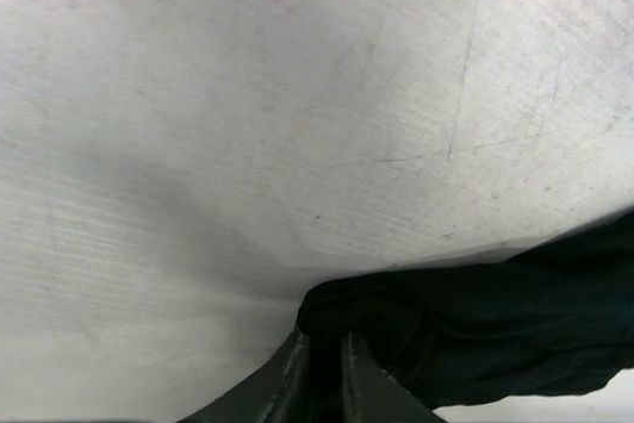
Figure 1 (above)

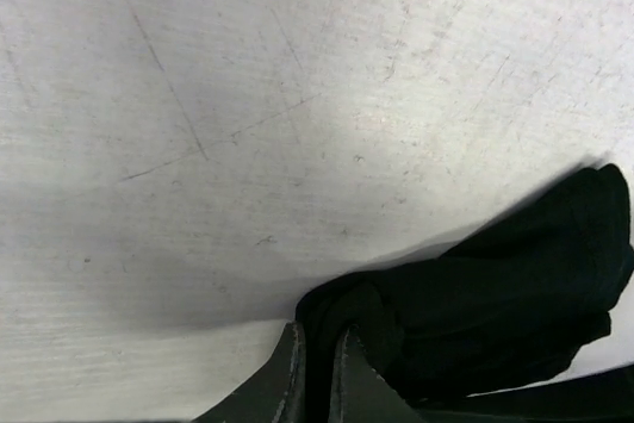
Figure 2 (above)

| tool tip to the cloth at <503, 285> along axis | 3cm |
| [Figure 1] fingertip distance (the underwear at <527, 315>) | 8cm |
